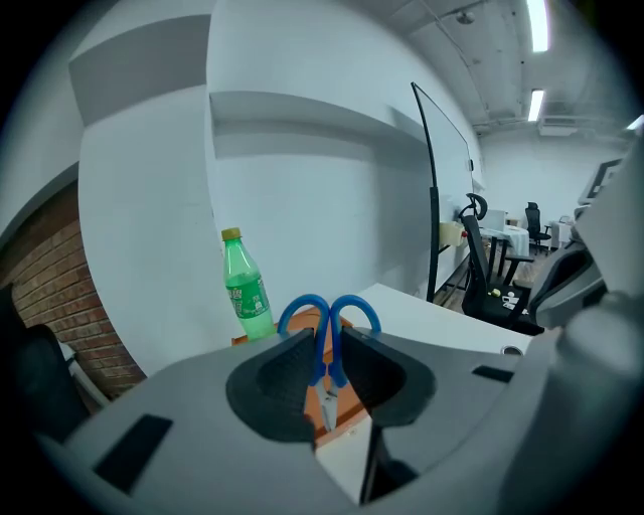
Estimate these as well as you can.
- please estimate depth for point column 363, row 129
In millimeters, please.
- 606 millimeters
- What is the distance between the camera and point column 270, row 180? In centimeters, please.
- 50.7 centimeters
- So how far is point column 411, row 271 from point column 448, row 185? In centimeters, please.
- 67.9 centimeters
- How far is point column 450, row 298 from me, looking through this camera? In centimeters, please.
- 150.3 centimeters
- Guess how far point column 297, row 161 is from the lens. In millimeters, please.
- 541 millimeters
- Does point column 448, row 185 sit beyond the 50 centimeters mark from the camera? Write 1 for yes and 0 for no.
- 1
